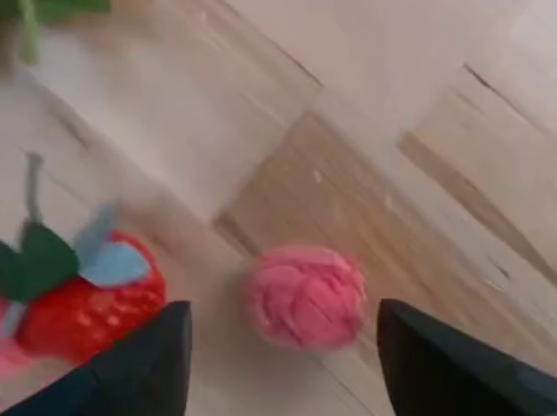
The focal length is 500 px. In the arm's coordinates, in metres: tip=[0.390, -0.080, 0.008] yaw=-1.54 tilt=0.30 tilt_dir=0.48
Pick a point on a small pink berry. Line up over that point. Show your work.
Small pink berry: pixel (307, 296)
Where the gripper would land: (290, 320)
Offset right in the picture ≈ 0.003 m
Offset up in the picture ≈ 0.006 m
Picture right, in the arm's axes = (cos(yaw), sin(yaw)) = (cos(-1.54), sin(-1.54)) = (0.031, -1.000)
Picture up, in the arm's axes = (-sin(yaw), cos(yaw)) = (1.000, 0.031)
Move = offset right * picture right + offset up * picture up = 0.003 * (0.031, -1.000) + 0.006 * (1.000, 0.031) = (0.006, -0.003) m
Goal = tip + move = (0.390, -0.080) + (0.006, -0.003) = (0.396, -0.083) m
Length of the move = sqrt(0.006^2 + (-0.003)^2) = 0.007 m
Lined up before the move (within 0.02 m)? 0.007 < 0.02, so yes
